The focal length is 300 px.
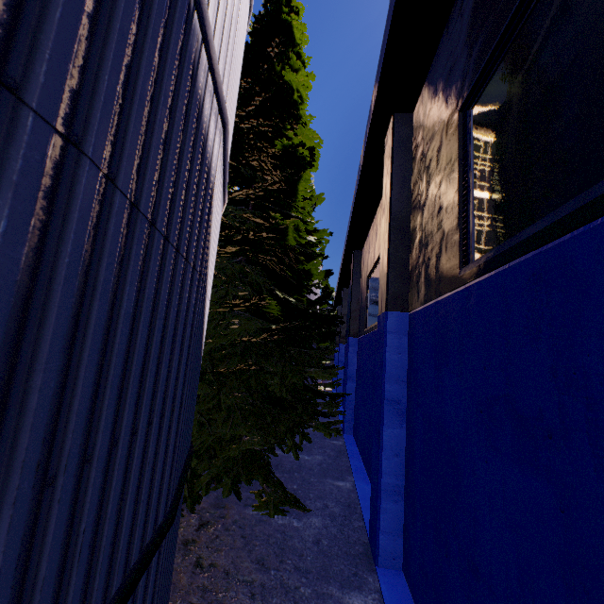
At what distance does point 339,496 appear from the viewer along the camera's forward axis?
8.76 meters

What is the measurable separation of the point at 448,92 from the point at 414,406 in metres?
5.58

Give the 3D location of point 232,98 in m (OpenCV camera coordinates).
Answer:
(-0.77, -2.25, 3.34)

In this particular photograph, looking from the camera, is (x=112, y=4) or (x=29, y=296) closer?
(x=29, y=296)

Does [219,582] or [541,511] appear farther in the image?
[219,582]

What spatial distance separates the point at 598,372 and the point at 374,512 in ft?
19.5

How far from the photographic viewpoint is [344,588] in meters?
5.31

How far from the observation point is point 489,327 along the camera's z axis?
3330 millimetres

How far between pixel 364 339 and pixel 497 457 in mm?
10631

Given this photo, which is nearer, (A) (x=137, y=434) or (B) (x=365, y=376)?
(A) (x=137, y=434)

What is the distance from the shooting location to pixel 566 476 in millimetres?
2168

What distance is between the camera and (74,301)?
914 mm

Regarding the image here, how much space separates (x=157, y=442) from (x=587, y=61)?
4176 millimetres

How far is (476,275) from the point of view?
146 inches

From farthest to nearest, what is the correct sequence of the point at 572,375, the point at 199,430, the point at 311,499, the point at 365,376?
the point at 365,376 > the point at 311,499 > the point at 199,430 > the point at 572,375

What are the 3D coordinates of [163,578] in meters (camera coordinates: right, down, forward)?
(-1.09, 2.17, 2.37)

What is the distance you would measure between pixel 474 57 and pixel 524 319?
3.86 meters

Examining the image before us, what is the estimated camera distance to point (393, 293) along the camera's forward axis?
674cm

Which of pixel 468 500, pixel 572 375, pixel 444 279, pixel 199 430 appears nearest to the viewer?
pixel 572 375

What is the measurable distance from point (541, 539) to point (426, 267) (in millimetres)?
4156

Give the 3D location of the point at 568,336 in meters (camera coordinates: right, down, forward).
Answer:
(1.98, 0.26, 2.24)

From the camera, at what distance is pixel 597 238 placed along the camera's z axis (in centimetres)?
205

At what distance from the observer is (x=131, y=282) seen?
1259 millimetres
